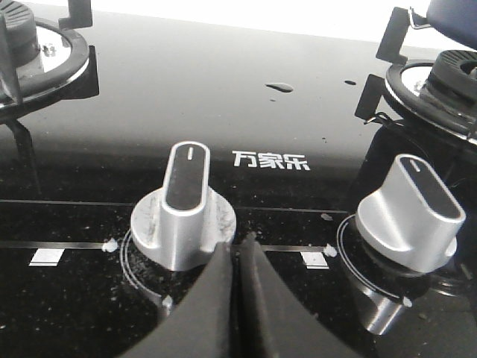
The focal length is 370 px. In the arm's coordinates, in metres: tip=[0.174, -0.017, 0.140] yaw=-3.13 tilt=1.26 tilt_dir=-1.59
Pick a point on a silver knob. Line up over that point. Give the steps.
Silver knob: pixel (180, 205)
Spot straight below the gripper: (224, 323)
Gap right in the image ≈ -0.021 m
Gap up in the image ≈ 0.017 m
Image right, in the arm's axes = (cos(yaw), sin(yaw)) = (cos(-3.13), sin(-3.13)) = (-1.000, -0.012)
Image up, in the arm's axes = (-sin(yaw), cos(yaw)) = (0.012, -1.000)
Move = gap right * image right + gap up * image up = -0.021 * (-1.000, -0.012) + 0.017 * (0.012, -1.000) = (0.021, -0.017) m
New position = tip + move = (0.174, -0.017) + (0.021, -0.017) = (0.195, -0.034) m
Length of the move = sqrt(0.021^2 + (-0.017)^2) = 0.027 m
Lined up before moving (within 0.02 m)? 0.027 >= 0.02, so no
